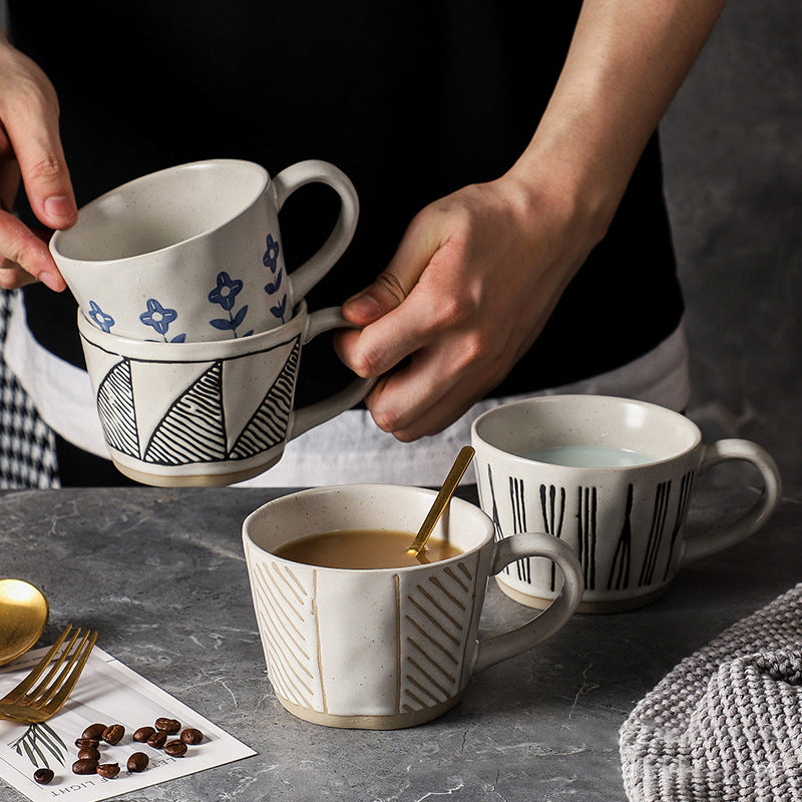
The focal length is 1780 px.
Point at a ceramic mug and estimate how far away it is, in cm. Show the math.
Position in the image: (384, 608)
Edges: (258, 614), (579, 595)
Size in pixels = √((579 - 258)² + (614 - 595)²) = 322 px
Actual size ≈ 12.8 cm
Depth = focal length × actual size / size in pixels = 1780 × 12.8 / 322 = 70.8 cm
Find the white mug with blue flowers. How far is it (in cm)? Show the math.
Position in the image: (197, 253)
Edges: (65, 277), (357, 217)
Size in pixels = √((357 - 65)² + (277 - 217)²) = 298 px
Actual size ≈ 12.2 cm
Depth = focal length × actual size / size in pixels = 1780 × 12.2 / 298 = 72.9 cm
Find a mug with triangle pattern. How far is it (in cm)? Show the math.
Position in the image: (207, 401)
Edges: (98, 413), (373, 381)
Size in pixels = √((373 - 98)² + (413 - 381)²) = 277 px
Actual size ≈ 11.6 cm
Depth = focal length × actual size / size in pixels = 1780 × 11.6 / 277 = 74.5 cm
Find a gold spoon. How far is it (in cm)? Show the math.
Position in the image: (442, 499)
Edges: (412, 554), (470, 447)
Size in pixels = √((470 - 412)² + (554 - 447)²) = 122 px
Actual size ≈ 5.1 cm
Depth = focal length × actual size / size in pixels = 1780 × 5.1 / 122 = 74.4 cm
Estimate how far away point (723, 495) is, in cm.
94.0
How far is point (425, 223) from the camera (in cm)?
81.0
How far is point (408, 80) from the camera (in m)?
0.926
